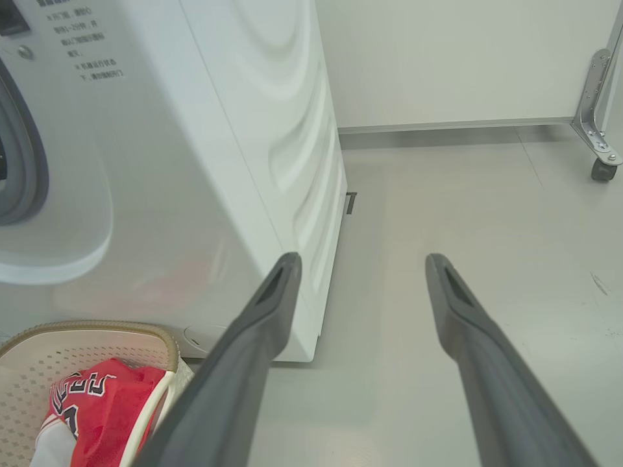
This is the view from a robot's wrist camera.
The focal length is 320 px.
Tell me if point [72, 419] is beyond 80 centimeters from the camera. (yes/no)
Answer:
no
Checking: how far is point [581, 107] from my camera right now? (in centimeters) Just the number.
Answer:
72.3
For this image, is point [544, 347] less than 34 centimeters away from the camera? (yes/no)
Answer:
no
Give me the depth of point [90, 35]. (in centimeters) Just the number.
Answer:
19.9
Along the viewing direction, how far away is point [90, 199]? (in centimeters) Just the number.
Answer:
32.3
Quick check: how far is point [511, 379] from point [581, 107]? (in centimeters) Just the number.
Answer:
97.6
